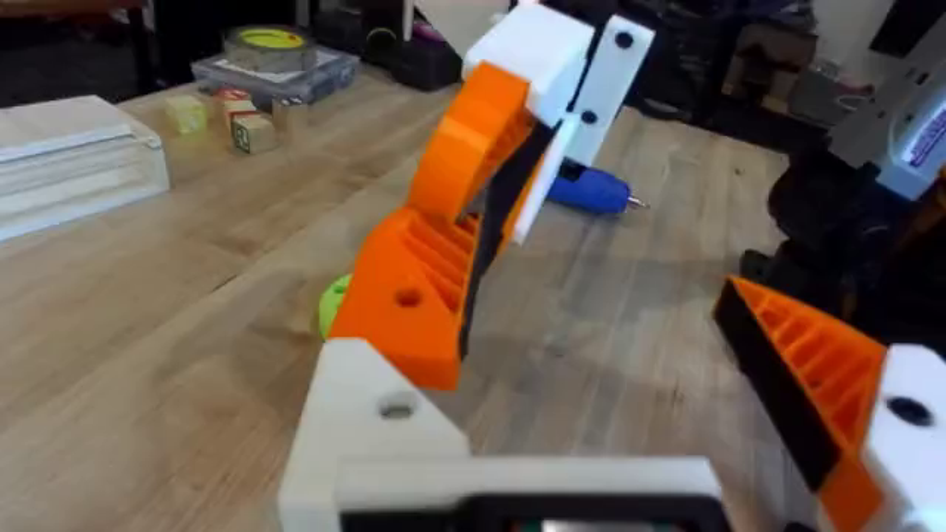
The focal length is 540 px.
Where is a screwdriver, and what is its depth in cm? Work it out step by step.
Pixel: (596, 192)
Edge pixels: (593, 213), (606, 172)
Size in the image = sqrt((606 - 593)^2 + (213 - 172)^2) = 43 px
True size ≈ 4.5 cm
Distance from the camera = focal length * true size / size in the image = 540 * 4.5 / 43 = 56.5 cm
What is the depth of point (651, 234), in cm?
57.9
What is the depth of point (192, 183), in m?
0.506
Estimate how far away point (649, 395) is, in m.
0.389
